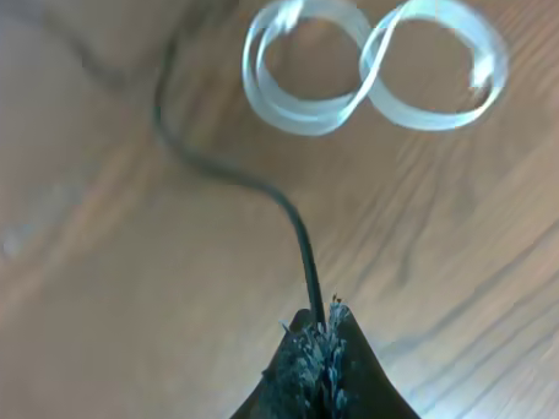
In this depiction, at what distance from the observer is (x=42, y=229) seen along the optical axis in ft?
0.99

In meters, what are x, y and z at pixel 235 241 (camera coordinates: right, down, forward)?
(-0.030, 0.023, 0.287)

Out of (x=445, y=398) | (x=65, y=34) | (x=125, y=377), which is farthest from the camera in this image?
(x=65, y=34)

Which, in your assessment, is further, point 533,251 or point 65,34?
point 65,34

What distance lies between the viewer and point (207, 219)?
0.958 feet

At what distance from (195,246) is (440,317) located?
177 mm

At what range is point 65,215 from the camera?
0.995 feet

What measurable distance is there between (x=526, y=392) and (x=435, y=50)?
253 mm

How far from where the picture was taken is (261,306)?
0.28 m

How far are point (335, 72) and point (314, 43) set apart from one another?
3.0 centimetres

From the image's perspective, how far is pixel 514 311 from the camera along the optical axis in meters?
0.26

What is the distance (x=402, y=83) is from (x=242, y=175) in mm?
141

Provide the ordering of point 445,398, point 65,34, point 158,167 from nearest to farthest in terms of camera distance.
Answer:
point 445,398 < point 158,167 < point 65,34

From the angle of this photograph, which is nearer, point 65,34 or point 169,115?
point 169,115

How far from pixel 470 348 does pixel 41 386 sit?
0.29 meters

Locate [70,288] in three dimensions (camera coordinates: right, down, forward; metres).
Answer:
(-0.146, 0.056, 0.293)

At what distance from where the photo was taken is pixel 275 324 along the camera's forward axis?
0.27 m

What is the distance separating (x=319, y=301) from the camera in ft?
0.89

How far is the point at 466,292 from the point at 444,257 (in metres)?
0.03

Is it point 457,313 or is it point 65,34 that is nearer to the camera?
point 457,313

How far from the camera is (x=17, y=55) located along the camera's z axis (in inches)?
13.09

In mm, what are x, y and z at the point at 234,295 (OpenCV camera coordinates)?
(-30, 60, 280)

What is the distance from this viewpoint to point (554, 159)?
27.3 centimetres
